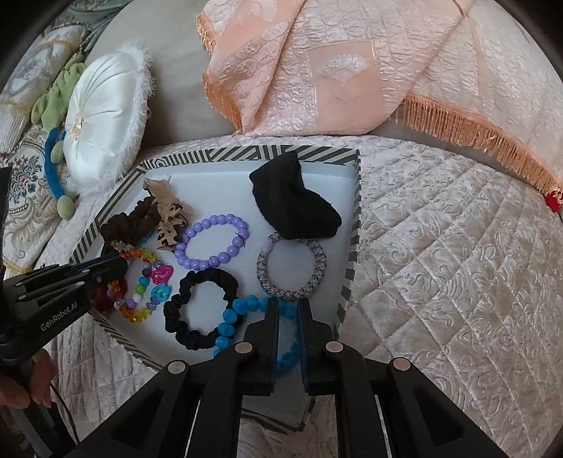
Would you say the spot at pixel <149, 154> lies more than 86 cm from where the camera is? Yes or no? No
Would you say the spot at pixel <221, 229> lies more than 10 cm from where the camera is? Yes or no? Yes
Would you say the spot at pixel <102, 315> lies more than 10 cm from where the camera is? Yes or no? Yes
